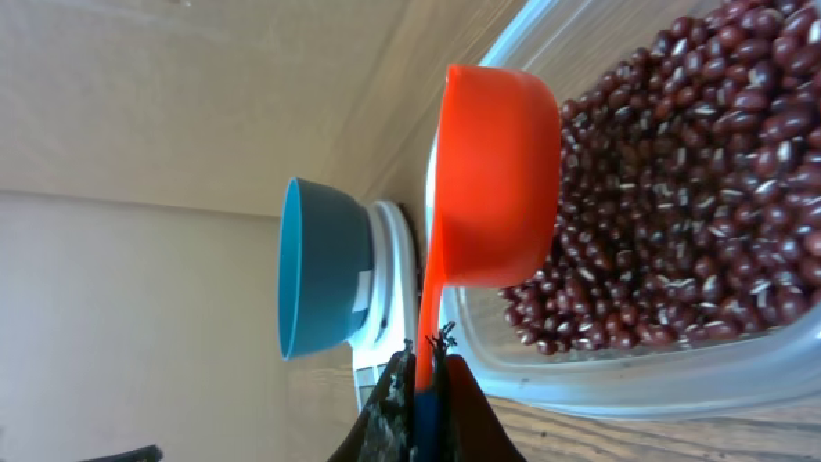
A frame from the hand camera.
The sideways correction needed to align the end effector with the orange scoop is twelve millimetres right.
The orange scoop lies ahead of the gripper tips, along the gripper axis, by twenty millimetres.
